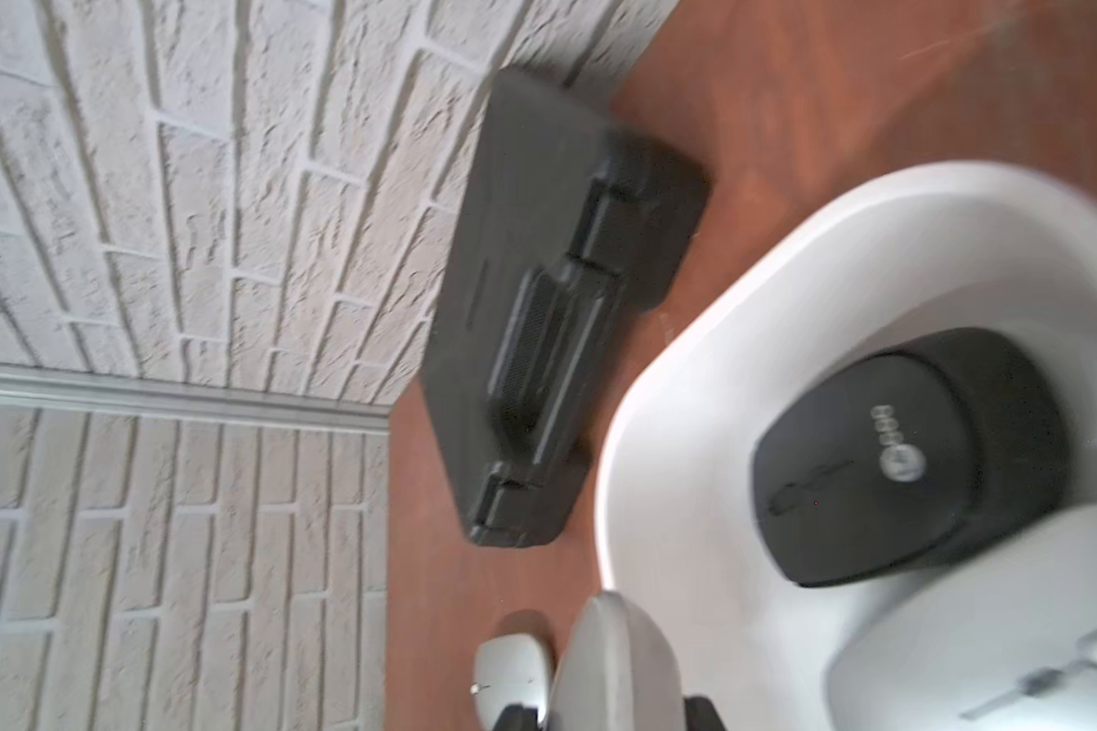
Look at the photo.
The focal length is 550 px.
**Determine whether the black mouse @ (915, 457) must move left or right to become horizontally centred in the image.**
left

**Pick the black mouse @ (915, 457) as your reference: is the black case @ (583, 201) to the left or to the right in the frame?**
left

**With the black case @ (583, 201) as the reference, is the black mouse @ (915, 457) down or up on screen?**
down

